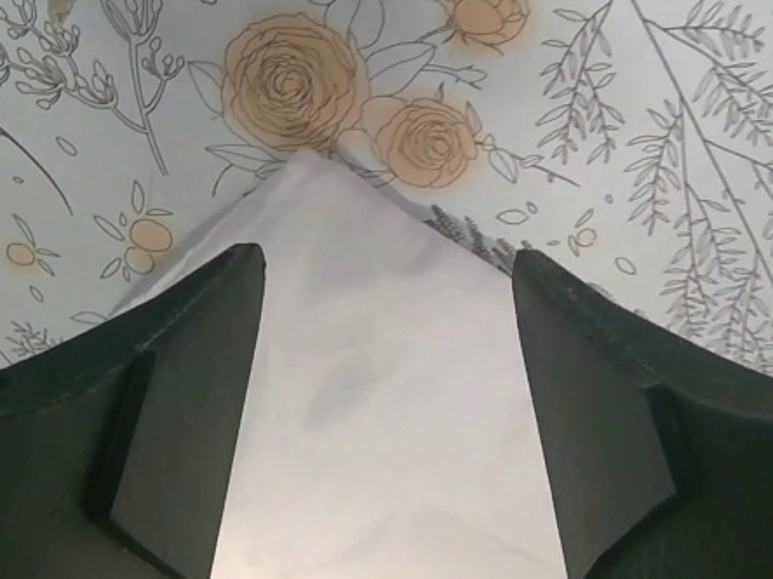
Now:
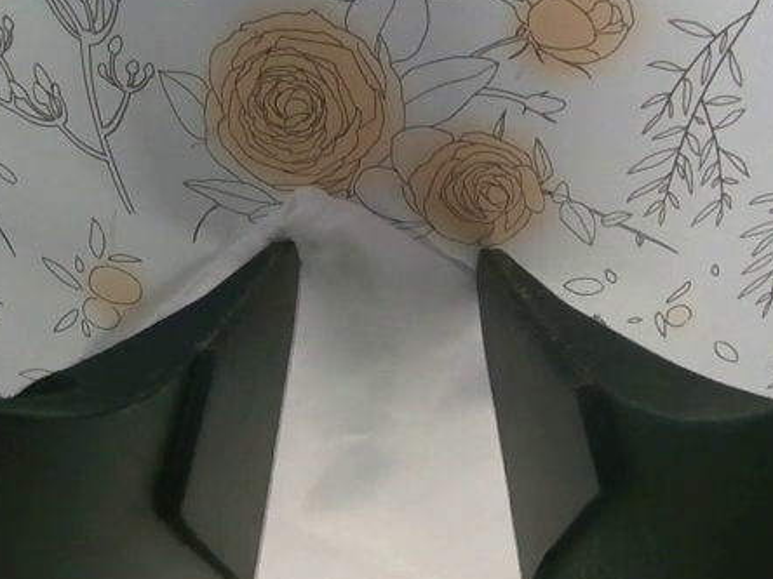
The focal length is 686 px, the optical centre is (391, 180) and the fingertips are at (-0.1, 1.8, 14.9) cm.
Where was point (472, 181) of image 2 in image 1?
[422, 137]
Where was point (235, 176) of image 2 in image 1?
[245, 141]
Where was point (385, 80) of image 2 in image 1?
[354, 62]
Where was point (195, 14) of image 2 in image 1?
[215, 19]
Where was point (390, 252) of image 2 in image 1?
[363, 199]
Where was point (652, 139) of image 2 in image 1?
[550, 99]
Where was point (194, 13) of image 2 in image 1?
[213, 18]
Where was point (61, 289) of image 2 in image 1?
[108, 241]
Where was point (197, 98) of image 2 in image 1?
[216, 81]
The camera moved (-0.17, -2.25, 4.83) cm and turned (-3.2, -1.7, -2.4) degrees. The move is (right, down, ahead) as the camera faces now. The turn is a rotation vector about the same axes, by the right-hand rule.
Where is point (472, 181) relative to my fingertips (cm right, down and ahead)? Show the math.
Same point in image 1: (422, 137)
Lens distortion: small
With the camera's turn undone = (422, 137) rotated by (3.2, 1.7, 2.4) degrees = (445, 100)
Shift in y = 100 − 181 = -81 px
Pixels from centre = 100 − 180 = -80 px
Depth = (focal length × move down − pixels from centre × move ahead) ÷ shift = (686 × (-2.25) − (-80) × 4.83) ÷ (-81) = (-1543.5 − (-386.4)) ÷ (-81) = -1157.1 ÷ (-81) = 14.3 cm
Right of the camera = (x − centre x) × depth ÷ focal length = (472 − 391) × 14.3 ÷ 686 = 1.7 cm
Down from the camera = (y − centre y) × depth ÷ focal length = (181 − 180) × 14.3 ÷ 686 = 0.0 cm
From the fingertips = (right, down, depth) − fingertips = (1.7, 0.0, 14.3) − (-0.1, 1.8, 14.9) = (1.8, -1.8, -0.6) cm
Between the fingers? maybe
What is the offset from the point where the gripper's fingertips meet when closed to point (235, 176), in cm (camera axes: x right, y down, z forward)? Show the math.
Same point in image 1: (245, 141)
Lens distortion: small
With the camera's turn undone = (245, 141) rotated by (3.2, 1.7, 2.4) degrees = (268, 97)
Shift in y = 97 − 176 = -79 px
Pixels from centre = 97 − 180 = -83 px
Depth = (focal length × move down − pixels from centre × move ahead) ÷ shift = (686 × (-2.25) − (-83) × 4.83) ÷ (-79) = (-1543.5 − (-400.89)) ÷ (-79) = -1142.61 ÷ (-79) = 14.5 cm
Right of the camera = (x − centre x) × depth ÷ focal length = (235 − 391) × 14.5 ÷ 686 = -3.3 cm
Down from the camera = (y − centre y) × depth ÷ focal length = (176 − 180) × 14.5 ÷ 686 = -0.1 cm
From the fingertips = (right, down, depth) − fingertips = (-3.3, -0.1, 14.5) − (-0.1, 1.8, 14.9) = (-3.2, -1.9, -0.4) cm
Between the fingers? maybe
